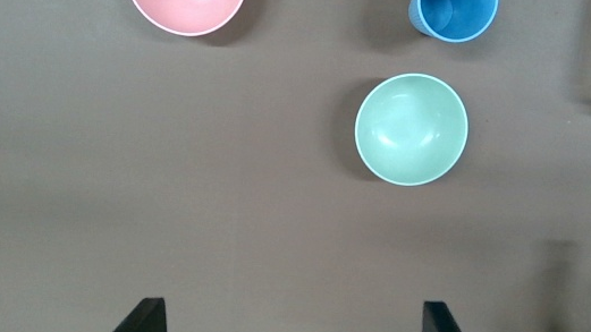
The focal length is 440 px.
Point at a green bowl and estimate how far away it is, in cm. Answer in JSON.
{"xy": [411, 126], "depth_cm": 56.8}
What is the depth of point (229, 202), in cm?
58.7
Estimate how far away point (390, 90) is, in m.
0.538
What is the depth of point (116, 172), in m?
0.574
